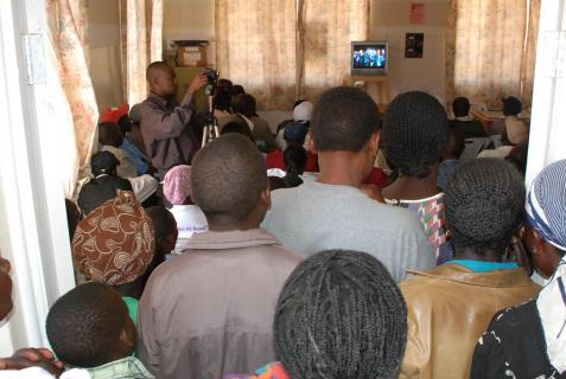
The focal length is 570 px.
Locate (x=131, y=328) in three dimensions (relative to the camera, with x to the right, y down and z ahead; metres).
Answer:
(-0.34, 0.31, 1.27)

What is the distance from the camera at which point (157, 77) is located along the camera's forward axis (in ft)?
10.9

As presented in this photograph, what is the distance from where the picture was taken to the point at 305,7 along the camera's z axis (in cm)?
715

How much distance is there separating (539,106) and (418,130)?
383 millimetres

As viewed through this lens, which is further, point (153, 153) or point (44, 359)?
point (153, 153)

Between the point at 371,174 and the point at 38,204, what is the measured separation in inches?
61.1

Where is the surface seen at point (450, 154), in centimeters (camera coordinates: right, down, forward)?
(93, -20, 315)

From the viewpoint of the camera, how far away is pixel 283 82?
24.1ft

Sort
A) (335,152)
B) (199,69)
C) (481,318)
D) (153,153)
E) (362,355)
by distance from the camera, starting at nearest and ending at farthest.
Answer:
1. (362,355)
2. (481,318)
3. (335,152)
4. (153,153)
5. (199,69)

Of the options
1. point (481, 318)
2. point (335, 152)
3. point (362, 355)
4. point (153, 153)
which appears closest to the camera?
point (362, 355)

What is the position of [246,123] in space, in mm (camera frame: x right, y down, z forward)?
(-277, -498, 4290)

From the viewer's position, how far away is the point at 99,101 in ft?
17.2

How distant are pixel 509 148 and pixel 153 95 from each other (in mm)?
2173

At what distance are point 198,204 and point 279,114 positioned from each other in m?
6.23

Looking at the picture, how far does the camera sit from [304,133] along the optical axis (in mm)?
3657

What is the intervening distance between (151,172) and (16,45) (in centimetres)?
242

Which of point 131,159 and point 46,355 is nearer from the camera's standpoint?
point 46,355

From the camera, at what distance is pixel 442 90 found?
7.51 metres

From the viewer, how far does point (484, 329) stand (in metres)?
1.12

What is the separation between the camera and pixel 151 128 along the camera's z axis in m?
3.24

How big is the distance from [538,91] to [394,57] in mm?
6222

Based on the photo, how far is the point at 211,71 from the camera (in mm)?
3946

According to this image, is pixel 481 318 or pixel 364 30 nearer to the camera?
pixel 481 318
